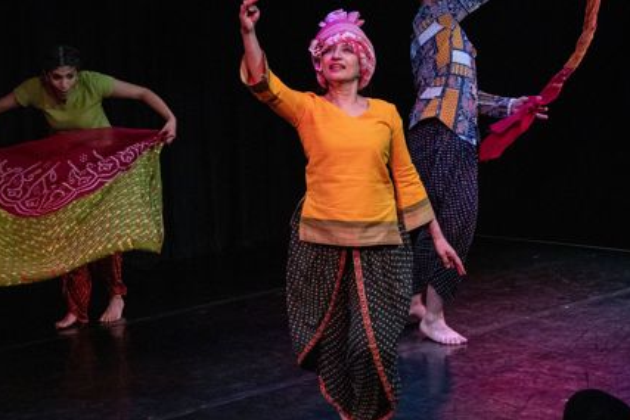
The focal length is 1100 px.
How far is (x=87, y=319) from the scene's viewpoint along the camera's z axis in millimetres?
5368

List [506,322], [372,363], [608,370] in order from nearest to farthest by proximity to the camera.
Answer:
[372,363], [608,370], [506,322]

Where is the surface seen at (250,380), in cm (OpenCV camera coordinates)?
(-25, 67, 430)

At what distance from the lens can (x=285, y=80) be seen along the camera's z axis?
24.1 ft

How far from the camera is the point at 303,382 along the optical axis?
4.26 meters

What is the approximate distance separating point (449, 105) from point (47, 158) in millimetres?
1936

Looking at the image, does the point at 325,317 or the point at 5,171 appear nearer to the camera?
the point at 325,317

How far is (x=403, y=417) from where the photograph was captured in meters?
3.80

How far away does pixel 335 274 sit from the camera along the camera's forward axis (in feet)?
10.8

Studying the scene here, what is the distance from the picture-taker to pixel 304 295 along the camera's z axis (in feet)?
11.0

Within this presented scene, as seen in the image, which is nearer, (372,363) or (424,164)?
(372,363)

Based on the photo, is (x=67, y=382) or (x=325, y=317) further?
(x=67, y=382)

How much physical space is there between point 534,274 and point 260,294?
1.54 m

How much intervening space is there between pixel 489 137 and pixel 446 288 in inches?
29.2

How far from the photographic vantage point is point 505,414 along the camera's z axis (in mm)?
3789

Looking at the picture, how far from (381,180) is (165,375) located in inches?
61.4

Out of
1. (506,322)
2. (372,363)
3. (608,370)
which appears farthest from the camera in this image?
(506,322)

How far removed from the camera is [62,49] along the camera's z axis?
4965mm

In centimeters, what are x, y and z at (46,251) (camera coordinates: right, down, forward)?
(-124, 19, 505)

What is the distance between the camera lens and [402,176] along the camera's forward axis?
3.40 meters

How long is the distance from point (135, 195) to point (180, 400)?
4.61 feet

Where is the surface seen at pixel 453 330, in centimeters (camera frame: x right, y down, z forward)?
(61, 53, 486)

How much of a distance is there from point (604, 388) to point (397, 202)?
1.25 metres
